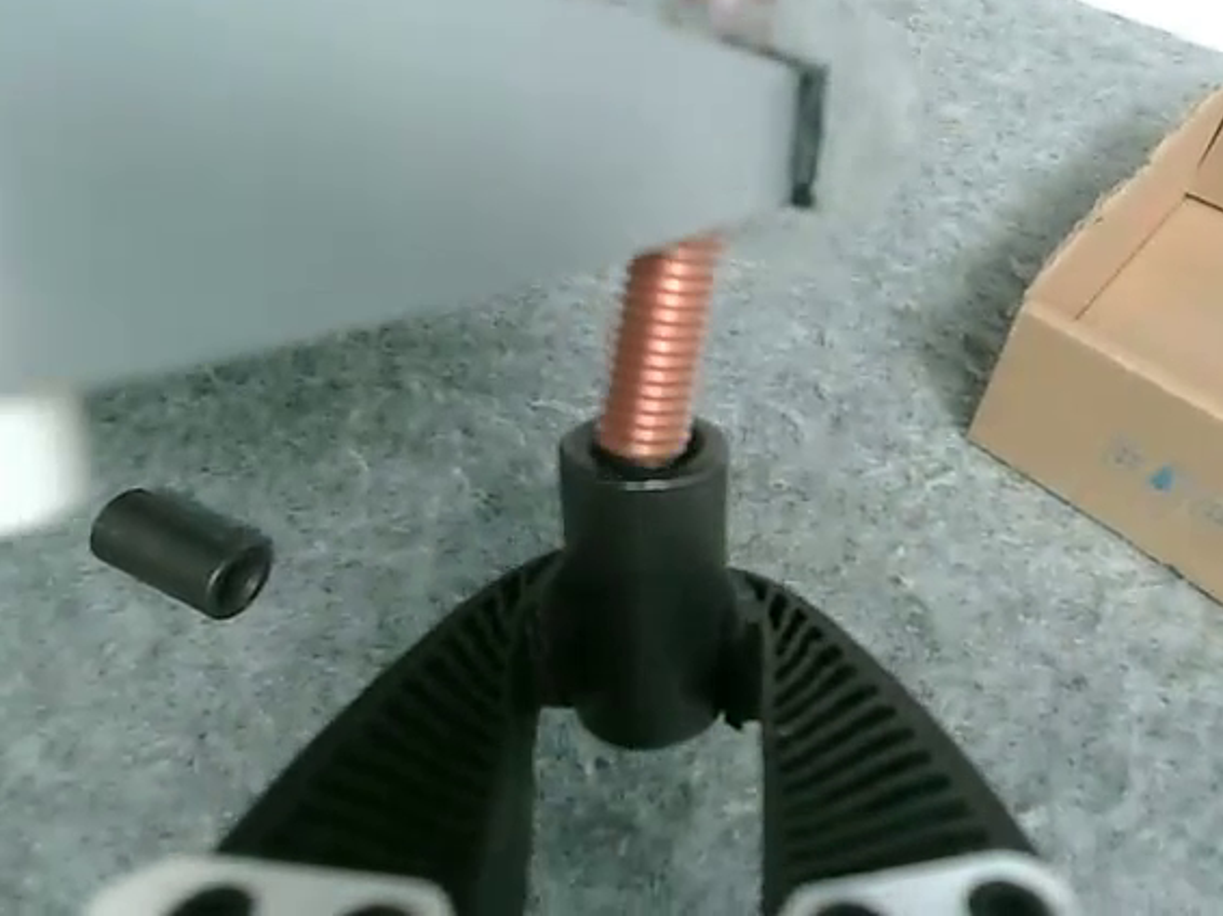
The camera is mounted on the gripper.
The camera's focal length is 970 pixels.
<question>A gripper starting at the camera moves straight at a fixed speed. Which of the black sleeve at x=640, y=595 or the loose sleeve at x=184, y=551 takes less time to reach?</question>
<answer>the black sleeve</answer>
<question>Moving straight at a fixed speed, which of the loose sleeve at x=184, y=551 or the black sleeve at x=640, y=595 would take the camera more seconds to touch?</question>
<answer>the loose sleeve</answer>
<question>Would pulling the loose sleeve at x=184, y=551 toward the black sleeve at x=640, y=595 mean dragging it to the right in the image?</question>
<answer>yes</answer>
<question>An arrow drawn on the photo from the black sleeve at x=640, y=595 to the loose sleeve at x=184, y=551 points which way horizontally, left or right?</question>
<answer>left</answer>
